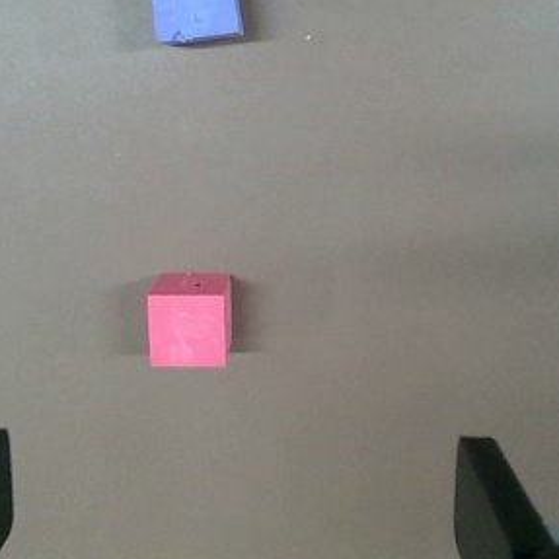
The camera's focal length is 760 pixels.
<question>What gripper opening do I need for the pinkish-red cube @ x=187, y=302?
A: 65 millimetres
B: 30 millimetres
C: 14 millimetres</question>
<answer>A</answer>
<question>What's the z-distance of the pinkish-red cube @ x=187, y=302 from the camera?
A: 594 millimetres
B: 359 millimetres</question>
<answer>A</answer>
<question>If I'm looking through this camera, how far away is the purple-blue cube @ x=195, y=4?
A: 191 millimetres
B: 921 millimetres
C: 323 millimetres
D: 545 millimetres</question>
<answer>D</answer>
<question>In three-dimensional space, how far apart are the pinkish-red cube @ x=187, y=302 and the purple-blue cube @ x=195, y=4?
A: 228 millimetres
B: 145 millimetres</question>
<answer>A</answer>
